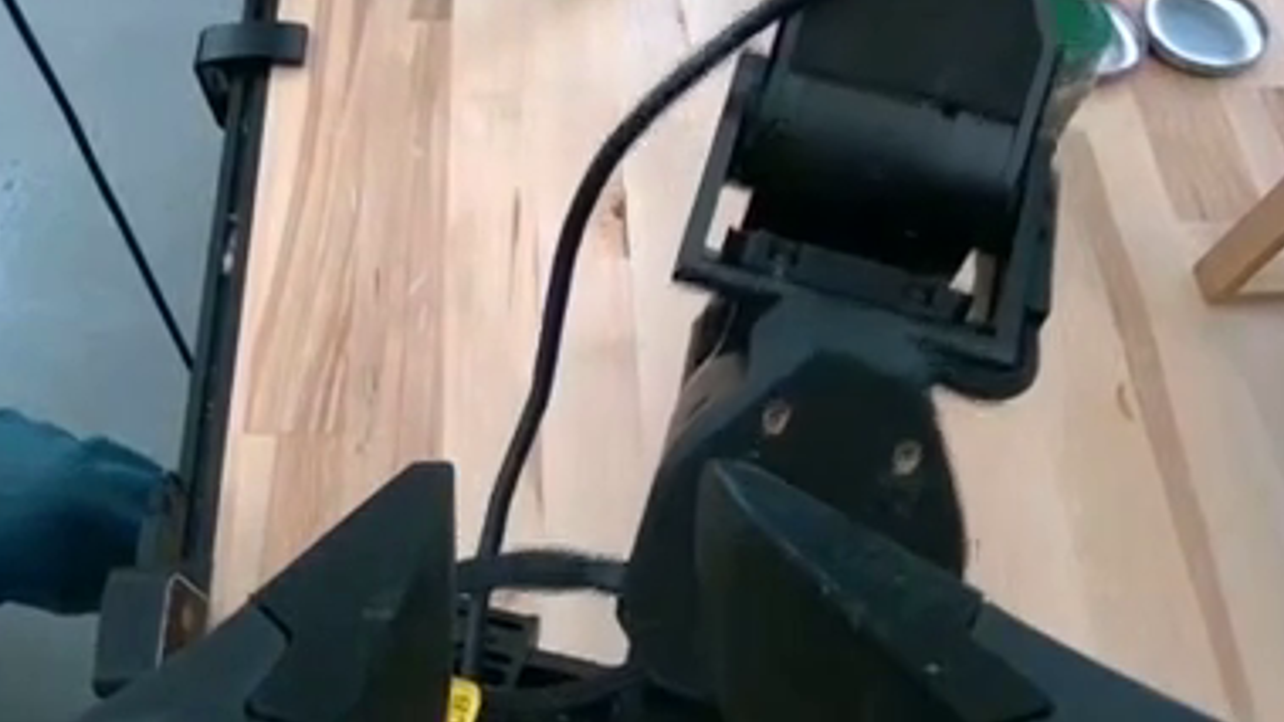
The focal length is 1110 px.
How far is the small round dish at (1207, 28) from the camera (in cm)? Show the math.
Physical span ≈ 6.2 cm
Edge pixels: (1146, 28), (1268, 28)
Span in pixels = 1268 - 1146 = 122 px
Distance = focal length × physical span / span in pixels = 1110 × 6.2 / 122 = 56.4 cm
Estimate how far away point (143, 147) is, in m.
1.470
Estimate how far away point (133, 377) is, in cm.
132.4
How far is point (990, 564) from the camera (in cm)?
45.3
